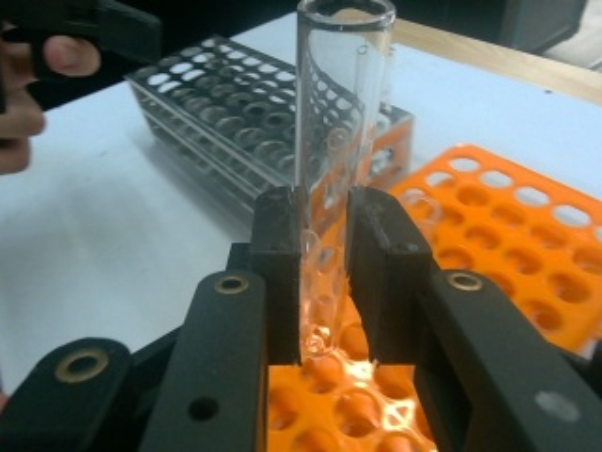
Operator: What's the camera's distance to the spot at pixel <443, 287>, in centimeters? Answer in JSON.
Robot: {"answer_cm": 7.4}
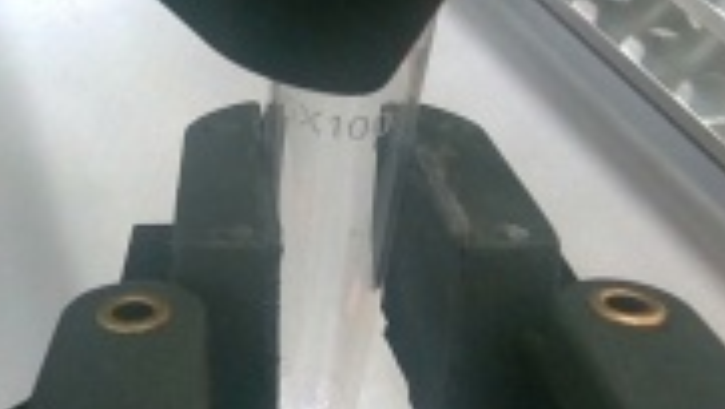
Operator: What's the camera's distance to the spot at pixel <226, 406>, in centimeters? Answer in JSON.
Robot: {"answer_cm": 8.0}
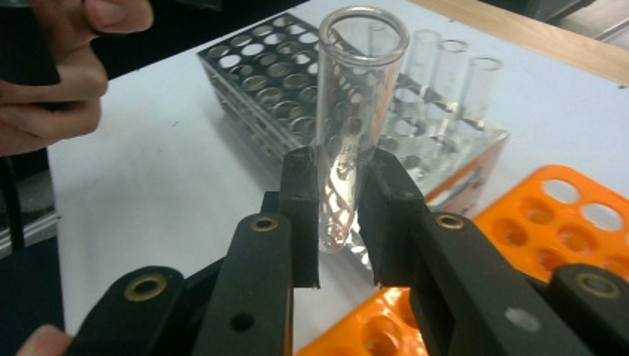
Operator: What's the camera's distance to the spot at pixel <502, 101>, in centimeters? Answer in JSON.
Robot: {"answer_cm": 30.5}
